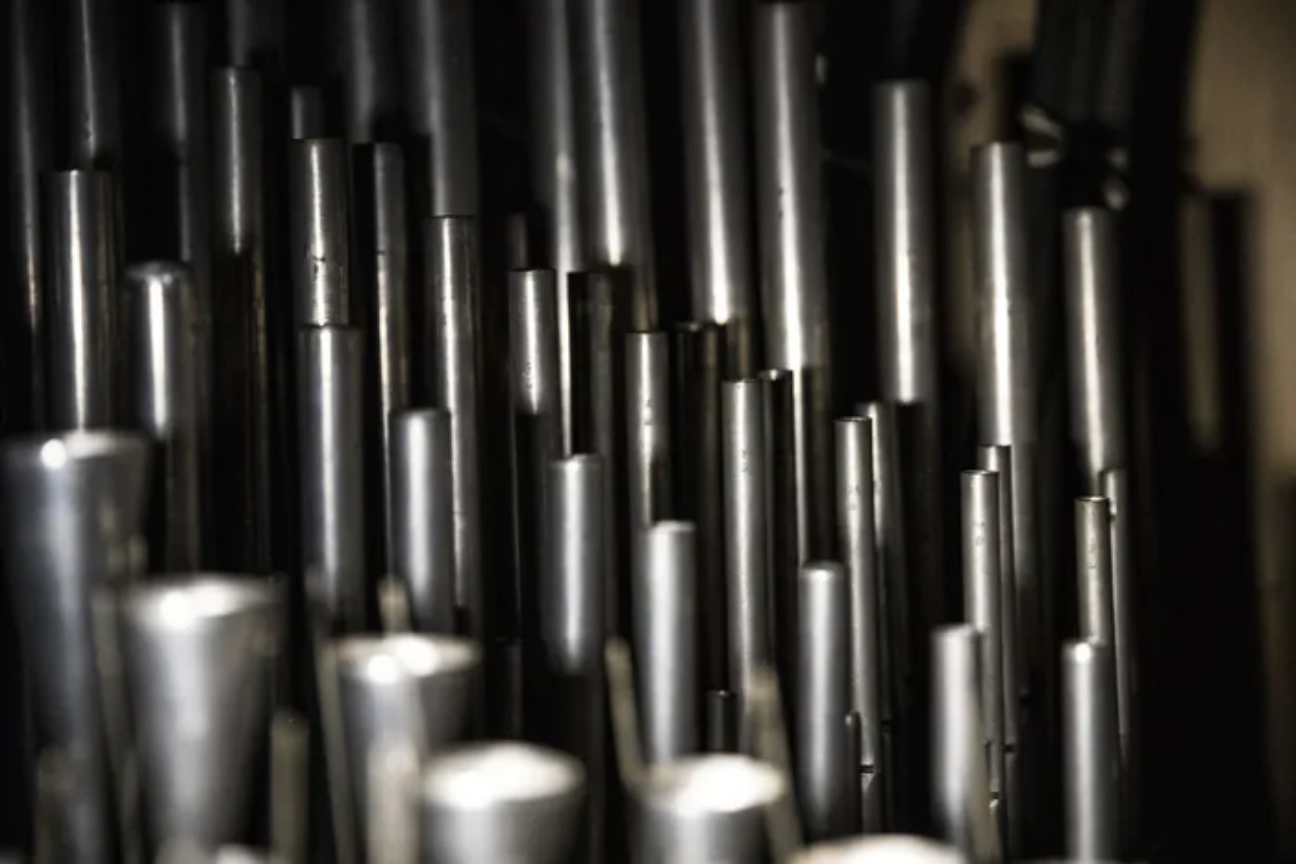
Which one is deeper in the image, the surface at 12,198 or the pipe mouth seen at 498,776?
the surface at 12,198
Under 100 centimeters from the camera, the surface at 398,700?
yes
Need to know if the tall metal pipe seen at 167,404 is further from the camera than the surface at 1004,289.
no
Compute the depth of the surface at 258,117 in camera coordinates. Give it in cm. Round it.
94 centimeters
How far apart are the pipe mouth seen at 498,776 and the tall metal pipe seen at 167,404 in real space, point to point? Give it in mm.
161 millimeters
